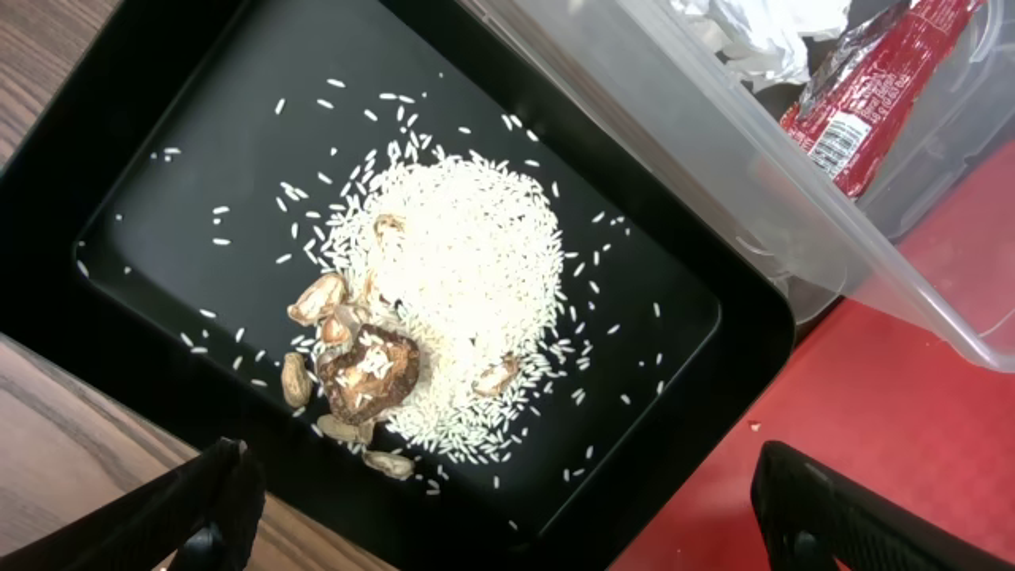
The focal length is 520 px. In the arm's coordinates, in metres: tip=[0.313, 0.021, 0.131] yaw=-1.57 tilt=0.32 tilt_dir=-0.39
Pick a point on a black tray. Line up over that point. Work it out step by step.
Black tray: at (159, 159)
Where the gripper would land: (468, 314)
Error right in the picture ~ -0.125 m
Error up in the picture ~ 0.065 m
Picture right, in the arm's axes = (cos(yaw), sin(yaw)) = (cos(-1.57), sin(-1.57)) = (0.001, -1.000)
Picture up, in the arm's axes = (-sin(yaw), cos(yaw)) = (1.000, 0.001)
Move = error right * picture right + error up * picture up = -0.125 * (0.001, -1.000) + 0.065 * (1.000, 0.001) = (0.065, 0.125) m
New position = tip + move = (0.313, 0.021) + (0.065, 0.125) = (0.378, 0.146) m
Length of the move = sqrt(0.065**2 + 0.125**2) = 0.141 m
Lined up before moving (within 0.02 m)? 0.141 >= 0.02, so no
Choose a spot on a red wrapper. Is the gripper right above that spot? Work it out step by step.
Red wrapper: at (865, 80)
Where the gripper would land: (468, 314)
Error right in the picture ~ 0.168 m
Error up in the picture ~ 0.102 m
Picture right, in the arm's axes = (cos(yaw), sin(yaw)) = (cos(-1.57), sin(-1.57)) = (0.001, -1.000)
Picture up, in the arm's axes = (-sin(yaw), cos(yaw)) = (1.000, 0.001)
Move = error right * picture right + error up * picture up = 0.168 * (0.001, -1.000) + 0.102 * (1.000, 0.001) = (0.102, -0.168) m
New position = tip + move = (0.313, 0.021) + (0.102, -0.168) = (0.415, -0.147) m
Length of the move = sqrt(0.102**2 + (-0.168)**2) = 0.197 m
Lined up (within 0.02 m)? 0.197 >= 0.02, so no
